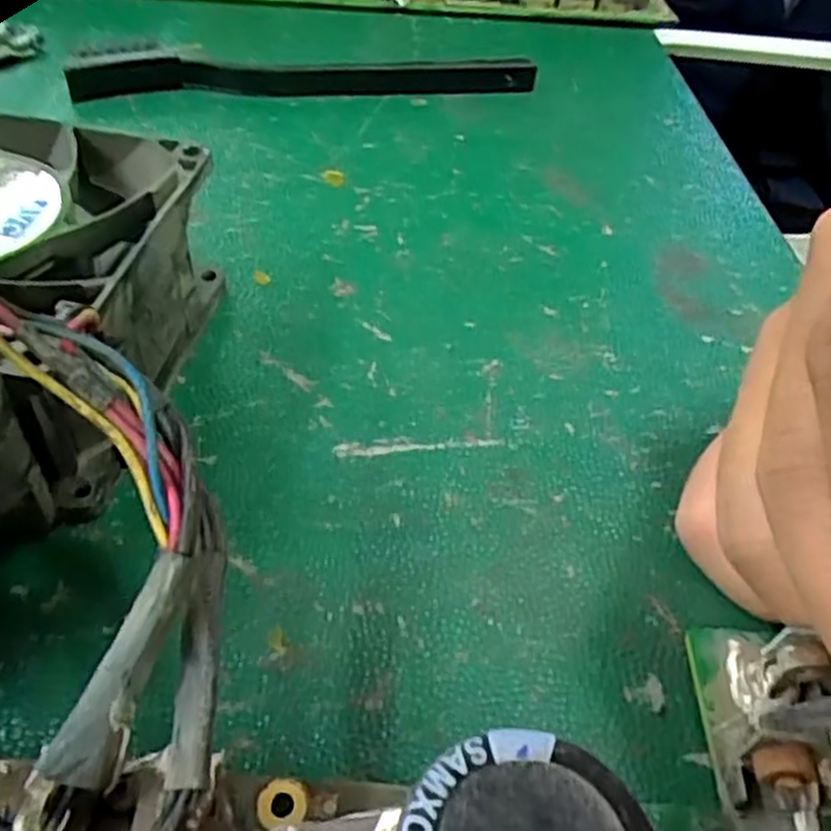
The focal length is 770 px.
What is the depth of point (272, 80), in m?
0.274
